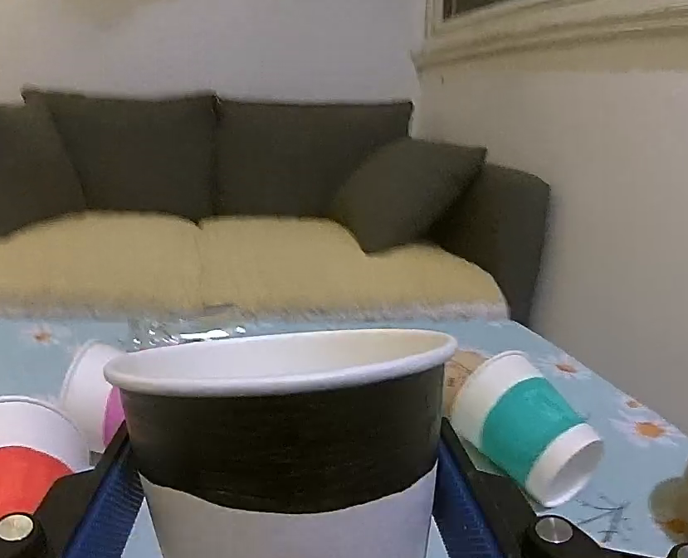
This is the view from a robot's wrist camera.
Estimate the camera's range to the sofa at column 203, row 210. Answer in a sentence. That's 129 cm.
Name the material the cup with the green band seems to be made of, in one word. Paper
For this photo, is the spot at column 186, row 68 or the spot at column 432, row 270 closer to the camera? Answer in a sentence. The spot at column 432, row 270 is nearer.
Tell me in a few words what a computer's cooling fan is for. Preventing overheating
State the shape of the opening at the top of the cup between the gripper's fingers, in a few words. Round, seen as an oval
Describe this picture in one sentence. A gripper holds a paper cup with a black band above a flower-patterned table, with other color-banded cups lying around it and a dark sofa in the background.
